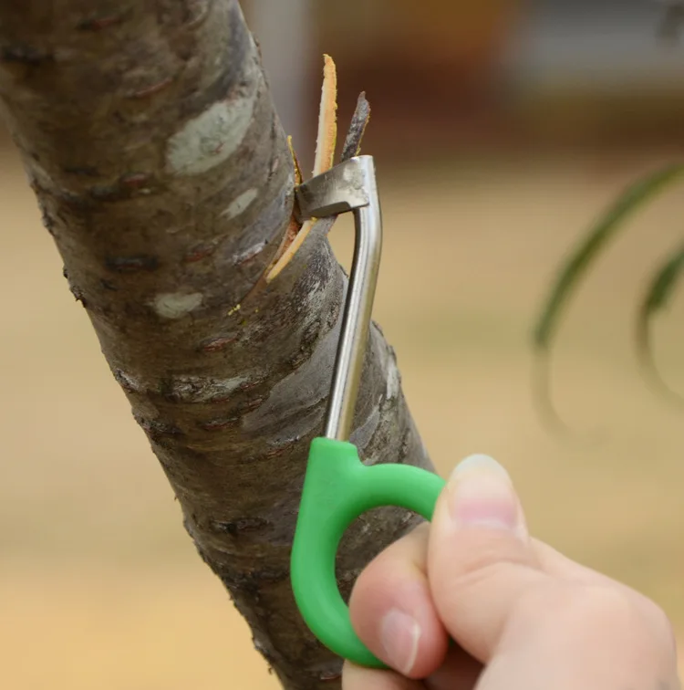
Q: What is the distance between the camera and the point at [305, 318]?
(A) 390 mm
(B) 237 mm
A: (A)
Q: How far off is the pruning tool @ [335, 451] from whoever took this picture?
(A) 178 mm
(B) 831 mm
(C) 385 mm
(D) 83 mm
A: (C)
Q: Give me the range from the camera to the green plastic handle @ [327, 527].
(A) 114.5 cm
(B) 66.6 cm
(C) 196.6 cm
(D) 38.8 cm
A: (D)
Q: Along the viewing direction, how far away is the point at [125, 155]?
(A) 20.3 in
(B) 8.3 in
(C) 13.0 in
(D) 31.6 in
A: (C)
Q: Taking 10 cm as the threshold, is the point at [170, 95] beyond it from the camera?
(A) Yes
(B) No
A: (A)
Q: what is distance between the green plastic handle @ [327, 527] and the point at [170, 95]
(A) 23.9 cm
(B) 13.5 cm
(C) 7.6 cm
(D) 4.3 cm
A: (B)
